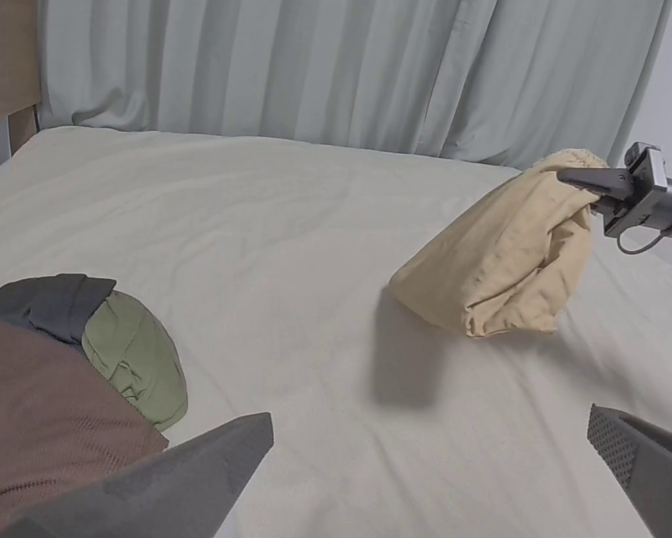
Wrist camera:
1. distance camera point (132, 73)
Tell me briefly.
92.8 centimetres from the camera.
2. Compute the depth of point (385, 165) in camera coordinates. Tell me briefly.
About 108.1 centimetres.
3. For this image, is point (534, 101) less than 65 centimetres away from the camera?
Nope.
4. Work out how far point (629, 220) is from the camera's viewpoint. Tell me briefly.
Somewhere near 24.7 centimetres.
5. Out of point (478, 103) and point (607, 139), which is closer in? Tell me briefly.
Looks like point (478, 103).
6. Checking: how far is point (132, 73) from point (495, 317)? Tell me briefly.
My estimate is 122.1 centimetres.
7. Let me know whether point (495, 317) is farther from the camera than 40 centimetres.
Nope.
